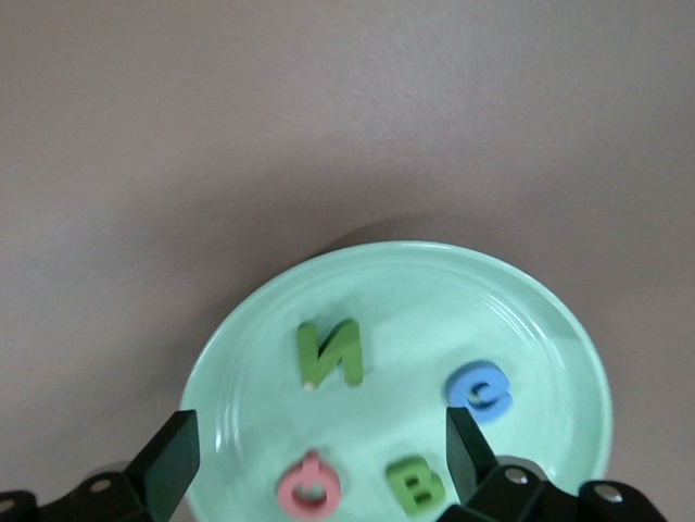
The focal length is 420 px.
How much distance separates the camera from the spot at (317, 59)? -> 176 millimeters from the camera.
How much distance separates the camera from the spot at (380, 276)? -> 193 millimeters from the camera.
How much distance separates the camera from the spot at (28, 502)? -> 97 millimeters from the camera.
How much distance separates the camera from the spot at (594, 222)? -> 195 millimeters from the camera.
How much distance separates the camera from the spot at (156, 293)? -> 200 millimeters from the camera.
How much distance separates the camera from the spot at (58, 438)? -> 219 millimeters from the camera.
